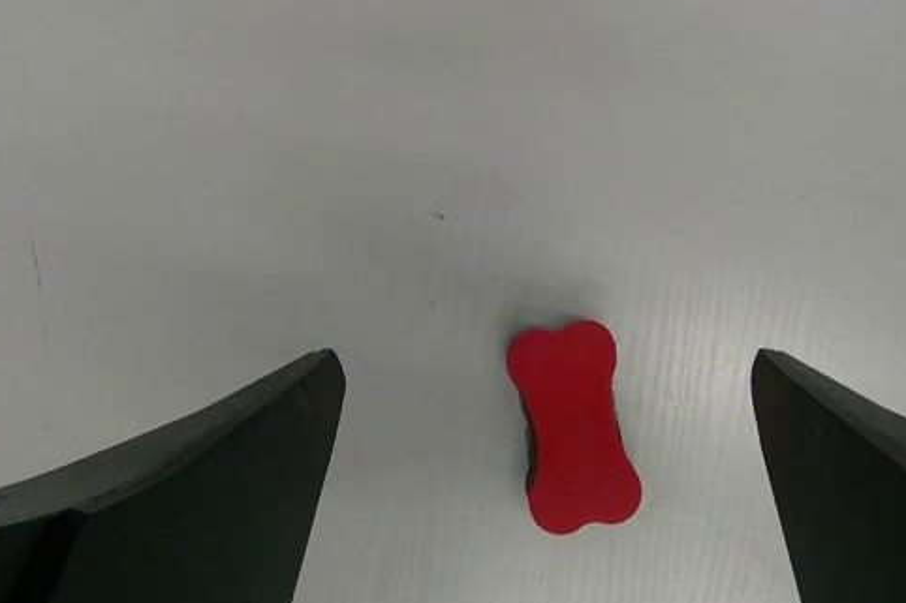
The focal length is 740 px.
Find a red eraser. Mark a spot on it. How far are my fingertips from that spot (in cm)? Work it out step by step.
Where the fingertips would meet: pixel (544, 367), depth ≈ 14.9 cm
Red eraser: pixel (572, 425), depth ≈ 25.9 cm
Forward = object depth - fingertip depth = 25.9 - 14.9 = 11.0 cm
Right of the fingertips ≈ 0.9 cm
Down from the fingertips ≈ 3.3 cm
Distance = √(forward² + right² + down²) = √(11.0² + 0.9² + 3.3²) = 11.5 cm
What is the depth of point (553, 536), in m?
0.274
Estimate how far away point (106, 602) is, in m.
0.072
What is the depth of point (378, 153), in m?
0.275
